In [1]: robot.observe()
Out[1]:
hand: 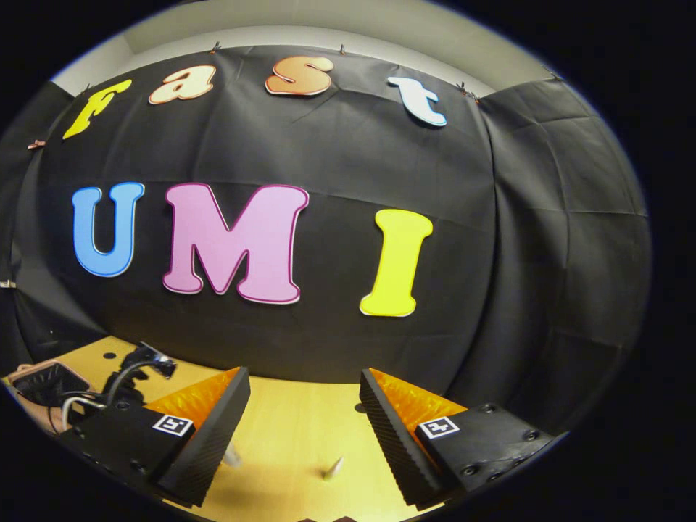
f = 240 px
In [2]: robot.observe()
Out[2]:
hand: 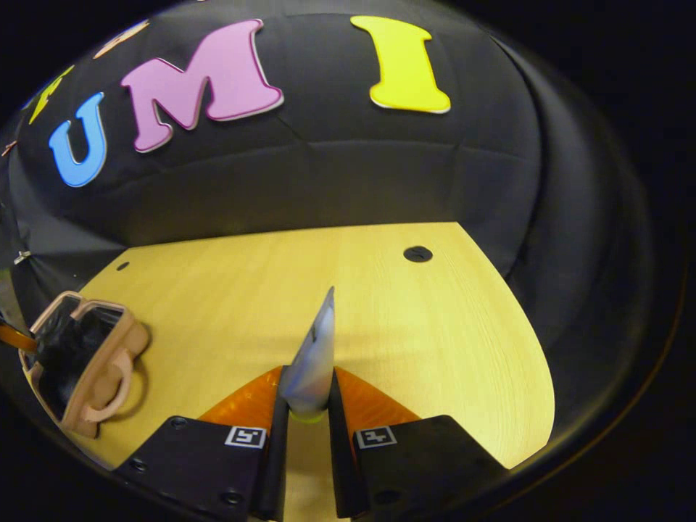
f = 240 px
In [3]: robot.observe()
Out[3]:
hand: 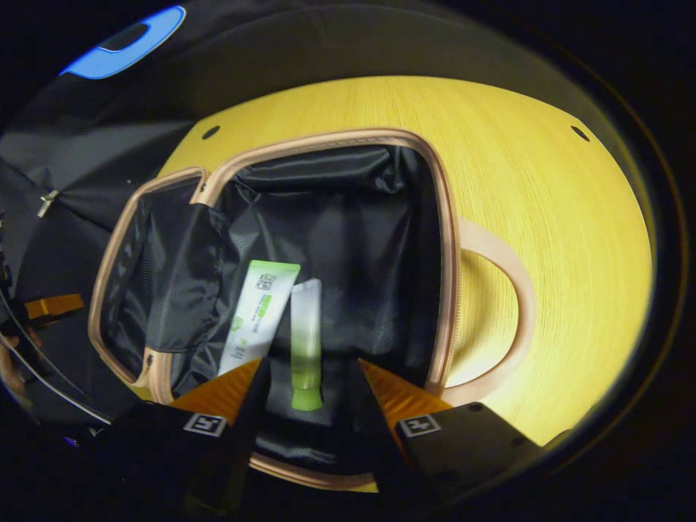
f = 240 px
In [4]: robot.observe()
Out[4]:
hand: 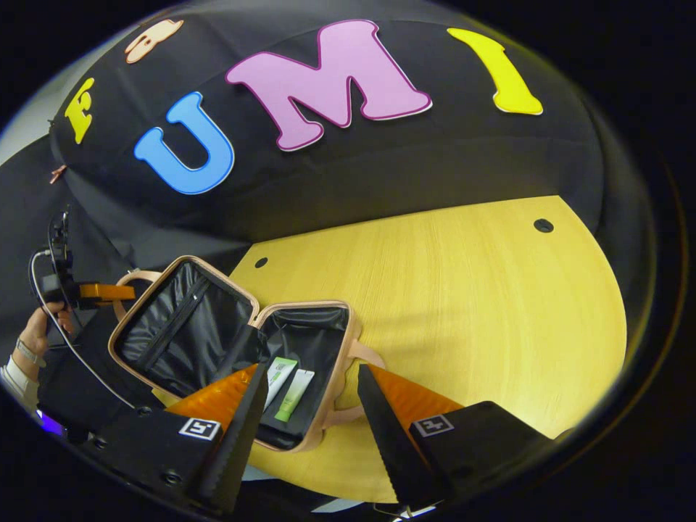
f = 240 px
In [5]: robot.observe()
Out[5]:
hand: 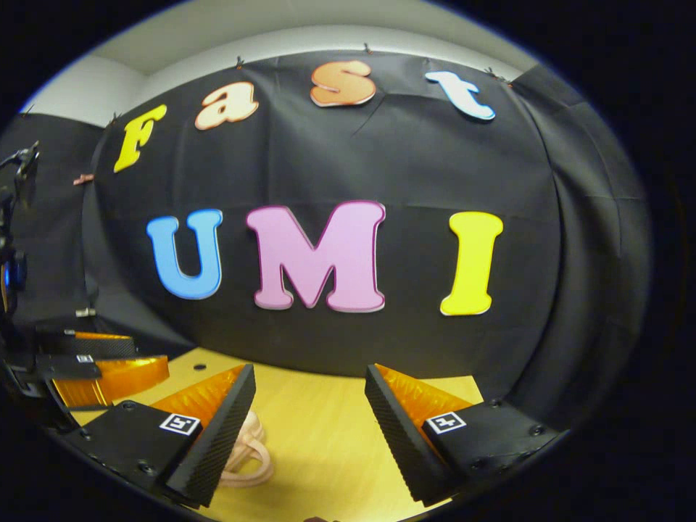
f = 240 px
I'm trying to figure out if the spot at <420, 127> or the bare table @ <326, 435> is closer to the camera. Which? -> The closer one is the bare table @ <326, 435>.
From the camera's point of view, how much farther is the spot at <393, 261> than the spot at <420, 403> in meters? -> 0.481 metres behind.
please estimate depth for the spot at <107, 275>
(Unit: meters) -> Close to 0.528 metres.
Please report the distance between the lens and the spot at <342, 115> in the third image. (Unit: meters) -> The camera is 0.307 metres from the spot at <342, 115> in the third image.
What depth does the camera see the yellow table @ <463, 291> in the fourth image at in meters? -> 0.423 metres or so.
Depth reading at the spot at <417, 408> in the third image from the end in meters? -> About 0.078 metres.
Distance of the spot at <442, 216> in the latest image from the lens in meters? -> Around 0.548 metres.
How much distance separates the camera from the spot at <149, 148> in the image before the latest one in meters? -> Roughly 0.400 metres.
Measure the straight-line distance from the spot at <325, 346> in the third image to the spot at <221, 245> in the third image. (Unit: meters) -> Looks like 0.158 metres.
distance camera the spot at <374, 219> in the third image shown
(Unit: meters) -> Somewhere near 0.212 metres.
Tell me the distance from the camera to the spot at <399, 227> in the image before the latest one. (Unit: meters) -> About 0.640 metres.
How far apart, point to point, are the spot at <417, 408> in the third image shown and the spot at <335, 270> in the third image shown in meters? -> roughly 0.150 metres
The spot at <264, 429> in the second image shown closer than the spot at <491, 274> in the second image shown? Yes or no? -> Yes
